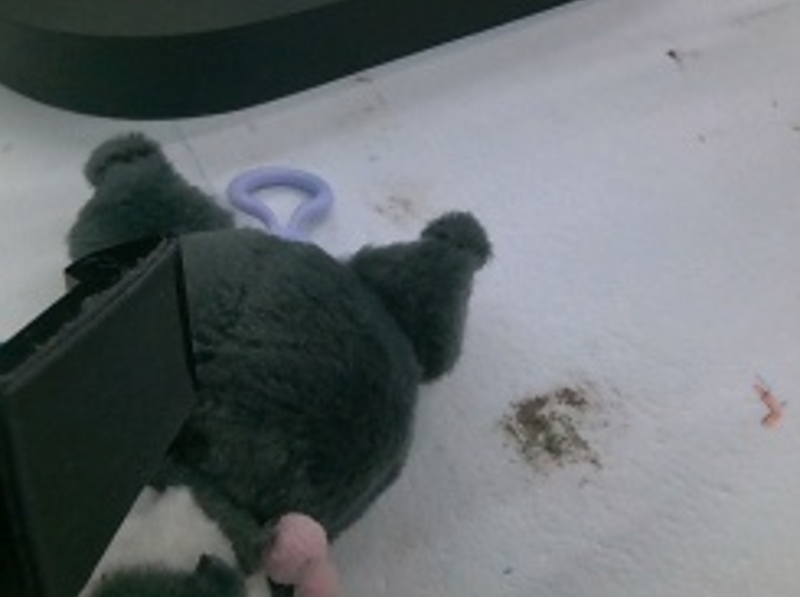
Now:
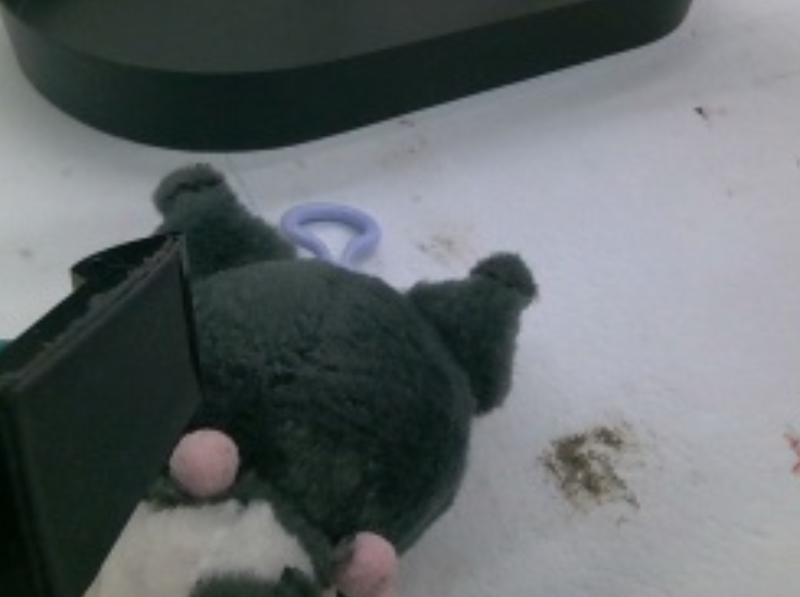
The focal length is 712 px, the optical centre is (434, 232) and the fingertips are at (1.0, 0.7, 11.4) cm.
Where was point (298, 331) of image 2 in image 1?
[218, 306]
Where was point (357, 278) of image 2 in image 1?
[289, 246]
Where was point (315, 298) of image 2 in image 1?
[238, 270]
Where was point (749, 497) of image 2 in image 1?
[717, 452]
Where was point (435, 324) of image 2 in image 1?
[378, 291]
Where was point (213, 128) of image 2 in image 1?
[159, 95]
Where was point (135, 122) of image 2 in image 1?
[76, 92]
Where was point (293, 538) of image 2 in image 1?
[213, 524]
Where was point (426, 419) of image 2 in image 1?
[358, 392]
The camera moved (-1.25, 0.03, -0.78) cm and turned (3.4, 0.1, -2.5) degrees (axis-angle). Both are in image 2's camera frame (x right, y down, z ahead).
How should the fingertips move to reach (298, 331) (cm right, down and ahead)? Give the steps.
Match in image 1: (218, 306)
Lens distortion: small
Without the rotation = (218, 306) rotated by (-3.4, -0.1, 2.5) degrees = (211, 339)
Parallax in x = 211 - 298 = -87 px
Pixels from centre = 211 - 434 = -223 px
Depth = (focal length * move right - pixels from centre * move ahead) / parallax = (712 * (-1.25) - (-223) * (-0.78)) / (-87) = (-890 - 173.94) / (-87) = -1063.94 / (-87) = 12.2 cm
Right of the camera = (x - centre x) * depth / focal length = (298 - 434) * 12.2 / 712 = -2.3 cm
Down from the camera = (y - centre y) * depth / focal length = (331 - 232) * 12.2 / 712 = 1.7 cm
From the fingertips = (right, down, depth) - fingertips = (-2.3, 1.7, 12.2) - (1.0, 0.7, 11.4) = (-3.3, 1.0, 0.8) cm
If I closed now, would that point be between the fingertips? maybe
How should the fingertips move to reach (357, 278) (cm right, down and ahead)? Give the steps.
Match in image 1: (289, 246)
Lens distortion: small
Without the rotation = (289, 246) rotated by (-3.4, -0.1, 2.5) degrees = (286, 282)
Parallax in x = 286 - 357 = -71 px
Pixels from centre = 286 - 434 = -148 px
Depth = (focal length * move right - pixels from centre * move ahead) / parallax = (712 * (-1.25) - (-148) * (-0.78)) / (-71) = (-890 - 115.44) / (-71) = -1005.44 / (-71) = 14.2 cm
Right of the camera = (x - centre x) * depth / focal length = (357 - 434) * 14.2 / 712 = -1.5 cm
Down from the camera = (y - centre y) * depth / focal length = (278 - 232) * 14.2 / 712 = 0.9 cm
From the fingertips = (right, down, depth) - fingertips = (-1.5, 0.9, 14.2) - (1.0, 0.7, 11.4) = (-2.5, 0.2, 2.8) cm
If I closed now, would that point be between the fingertips? no
